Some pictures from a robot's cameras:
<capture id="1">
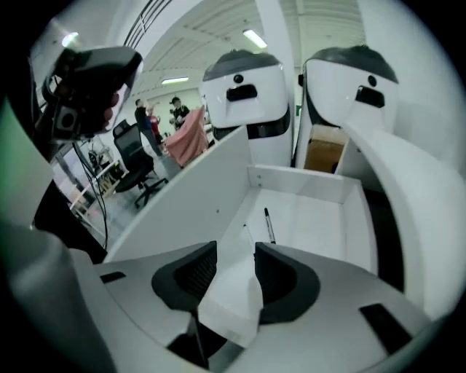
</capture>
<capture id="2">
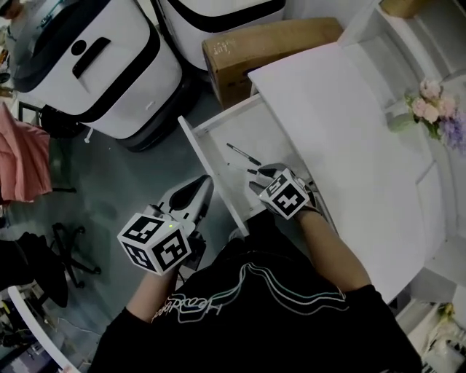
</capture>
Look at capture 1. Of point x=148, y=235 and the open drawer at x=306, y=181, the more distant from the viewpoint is the open drawer at x=306, y=181.
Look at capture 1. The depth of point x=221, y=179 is 21.5 centimeters.
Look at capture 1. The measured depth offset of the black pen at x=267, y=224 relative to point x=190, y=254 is 18.0 centimeters.
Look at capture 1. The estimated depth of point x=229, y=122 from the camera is 61.7 centimeters.
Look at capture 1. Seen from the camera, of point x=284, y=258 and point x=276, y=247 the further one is point x=276, y=247.
